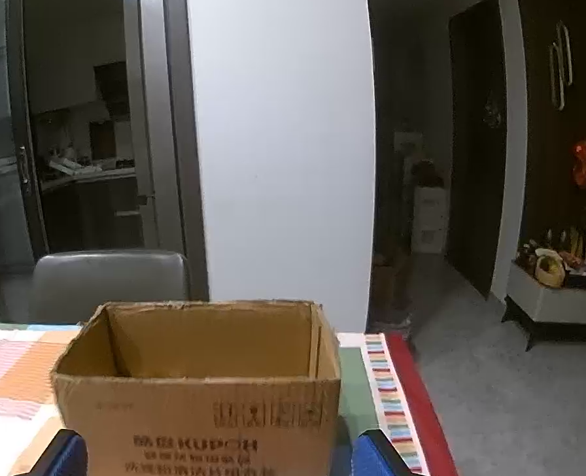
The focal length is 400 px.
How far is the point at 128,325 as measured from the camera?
407mm

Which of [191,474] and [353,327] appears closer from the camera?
[191,474]

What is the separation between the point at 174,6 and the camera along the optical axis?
119.7 centimetres

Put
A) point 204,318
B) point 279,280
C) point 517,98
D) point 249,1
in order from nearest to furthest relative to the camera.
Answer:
point 204,318
point 249,1
point 279,280
point 517,98

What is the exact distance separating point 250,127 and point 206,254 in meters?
0.485

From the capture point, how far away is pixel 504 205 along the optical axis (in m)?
2.410

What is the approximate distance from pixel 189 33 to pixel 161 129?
410 mm

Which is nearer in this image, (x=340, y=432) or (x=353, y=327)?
(x=340, y=432)

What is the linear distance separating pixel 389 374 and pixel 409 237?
123.56 inches

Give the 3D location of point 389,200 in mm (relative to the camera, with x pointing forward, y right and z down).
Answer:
(3603, 878, -360)

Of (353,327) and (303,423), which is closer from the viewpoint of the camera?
(303,423)

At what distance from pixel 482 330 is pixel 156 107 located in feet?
6.799

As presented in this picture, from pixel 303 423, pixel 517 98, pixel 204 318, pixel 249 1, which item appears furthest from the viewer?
pixel 517 98

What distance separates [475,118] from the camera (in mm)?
2810

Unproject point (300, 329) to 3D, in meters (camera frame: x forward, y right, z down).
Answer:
(0.421, 0.009, 0.096)

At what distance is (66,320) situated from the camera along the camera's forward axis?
71.2 cm

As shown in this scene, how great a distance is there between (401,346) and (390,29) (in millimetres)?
3600

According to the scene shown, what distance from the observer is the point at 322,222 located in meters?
1.411

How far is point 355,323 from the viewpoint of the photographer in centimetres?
151.7

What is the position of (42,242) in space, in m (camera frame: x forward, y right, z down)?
(1.510, -1.069, -0.020)

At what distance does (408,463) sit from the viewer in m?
0.376

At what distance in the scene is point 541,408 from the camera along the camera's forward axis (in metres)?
1.473

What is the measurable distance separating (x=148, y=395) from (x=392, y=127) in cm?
377.2
